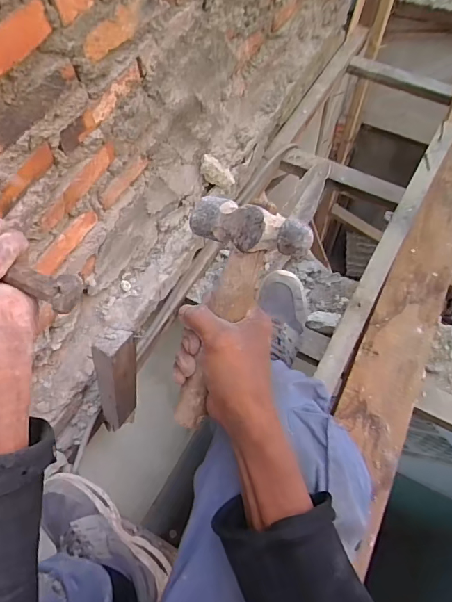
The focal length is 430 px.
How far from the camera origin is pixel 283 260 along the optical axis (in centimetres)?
104.2

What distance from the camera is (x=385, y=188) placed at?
1.11 meters

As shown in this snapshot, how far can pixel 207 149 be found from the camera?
923 millimetres

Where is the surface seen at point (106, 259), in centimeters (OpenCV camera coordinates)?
(-21.5, -7.5, 77.7)

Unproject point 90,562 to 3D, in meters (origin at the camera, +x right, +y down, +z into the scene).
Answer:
(-0.196, 0.377, 0.622)

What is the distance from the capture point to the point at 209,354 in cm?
36.6

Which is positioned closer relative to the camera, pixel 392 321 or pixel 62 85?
pixel 62 85

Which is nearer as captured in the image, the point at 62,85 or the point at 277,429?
the point at 277,429

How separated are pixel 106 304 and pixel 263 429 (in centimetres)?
53.3

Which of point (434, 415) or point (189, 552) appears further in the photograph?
point (434, 415)

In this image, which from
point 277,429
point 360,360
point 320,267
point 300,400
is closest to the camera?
point 277,429

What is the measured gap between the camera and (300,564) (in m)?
0.34

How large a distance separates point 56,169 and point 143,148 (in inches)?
7.45

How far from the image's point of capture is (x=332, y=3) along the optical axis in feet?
3.90

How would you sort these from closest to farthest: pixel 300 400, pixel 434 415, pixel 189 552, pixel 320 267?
1. pixel 189 552
2. pixel 300 400
3. pixel 434 415
4. pixel 320 267

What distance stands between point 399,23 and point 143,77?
149.7cm

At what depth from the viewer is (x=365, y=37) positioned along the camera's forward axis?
4.731ft

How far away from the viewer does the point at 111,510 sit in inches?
29.51

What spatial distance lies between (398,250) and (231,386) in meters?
0.61

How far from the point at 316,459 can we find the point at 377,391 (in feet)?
1.15

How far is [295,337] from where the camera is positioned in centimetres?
89.3

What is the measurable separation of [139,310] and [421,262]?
0.58 metres

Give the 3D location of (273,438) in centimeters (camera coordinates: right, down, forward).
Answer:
(4.0, 11.7, 36.6)
